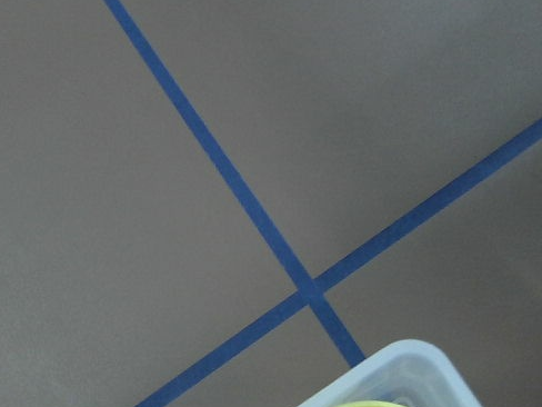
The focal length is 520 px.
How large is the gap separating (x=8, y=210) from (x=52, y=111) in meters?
0.08

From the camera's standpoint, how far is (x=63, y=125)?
36.9 cm

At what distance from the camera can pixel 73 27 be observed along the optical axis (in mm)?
399

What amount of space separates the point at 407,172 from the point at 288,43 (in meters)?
0.12

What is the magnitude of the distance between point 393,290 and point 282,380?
0.08 m

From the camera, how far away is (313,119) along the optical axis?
32.6 centimetres

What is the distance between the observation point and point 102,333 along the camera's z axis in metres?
0.31

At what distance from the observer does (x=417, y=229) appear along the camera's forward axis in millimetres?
287

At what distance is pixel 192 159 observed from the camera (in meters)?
0.34

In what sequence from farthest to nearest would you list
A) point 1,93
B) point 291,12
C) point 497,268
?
point 1,93, point 291,12, point 497,268

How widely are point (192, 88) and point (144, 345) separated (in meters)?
0.17

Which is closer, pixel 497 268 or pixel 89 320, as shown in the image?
pixel 497 268

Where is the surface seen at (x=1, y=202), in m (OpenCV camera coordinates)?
(-0.185, 0.000, 0.358)

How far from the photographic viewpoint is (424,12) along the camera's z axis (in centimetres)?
33.4

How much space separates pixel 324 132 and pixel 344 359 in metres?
0.14

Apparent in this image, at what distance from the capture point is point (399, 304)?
0.902ft

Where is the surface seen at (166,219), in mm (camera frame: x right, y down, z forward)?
(-66, 10, 325)

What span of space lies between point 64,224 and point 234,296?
12.8 cm

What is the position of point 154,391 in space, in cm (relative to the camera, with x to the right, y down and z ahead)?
(-6.6, 10.6, 28.8)

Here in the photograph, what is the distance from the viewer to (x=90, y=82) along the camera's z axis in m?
0.38

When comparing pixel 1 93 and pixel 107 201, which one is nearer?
pixel 107 201

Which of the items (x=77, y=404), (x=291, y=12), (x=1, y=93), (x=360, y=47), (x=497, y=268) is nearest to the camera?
(x=497, y=268)

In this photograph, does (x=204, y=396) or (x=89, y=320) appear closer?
(x=204, y=396)
